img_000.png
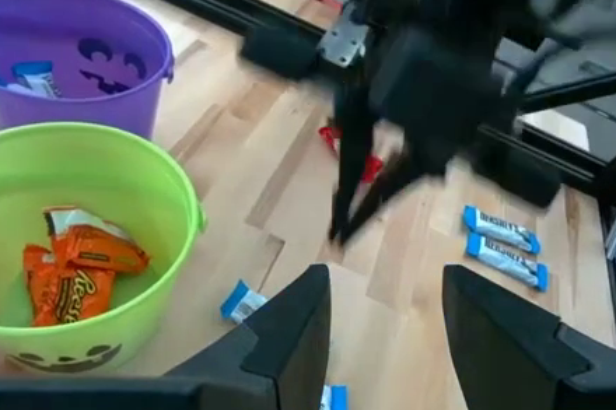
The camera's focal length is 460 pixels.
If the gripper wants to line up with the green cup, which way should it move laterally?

left

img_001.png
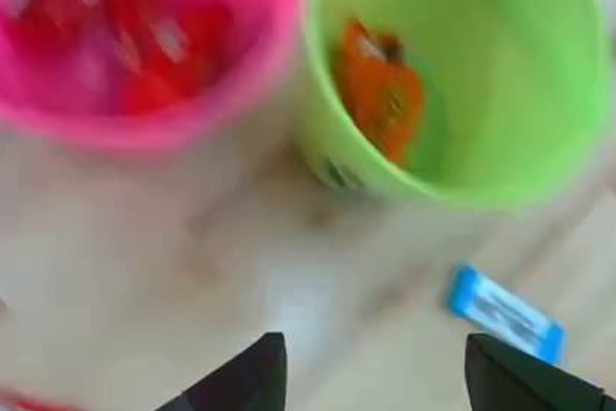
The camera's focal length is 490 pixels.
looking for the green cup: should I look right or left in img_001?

right

